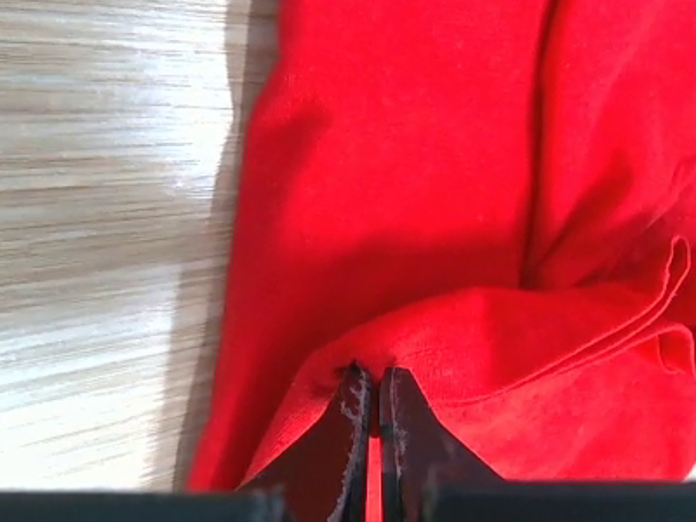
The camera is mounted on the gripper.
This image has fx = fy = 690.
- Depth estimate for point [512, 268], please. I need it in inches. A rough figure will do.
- ~8 inches
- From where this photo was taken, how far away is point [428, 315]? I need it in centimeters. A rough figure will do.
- ~17 centimeters
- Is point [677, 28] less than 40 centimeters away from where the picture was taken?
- yes
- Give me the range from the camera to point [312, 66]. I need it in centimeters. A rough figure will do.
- ~15 centimeters
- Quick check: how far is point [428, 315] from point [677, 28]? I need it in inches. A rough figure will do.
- ~5 inches
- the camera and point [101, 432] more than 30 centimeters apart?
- no
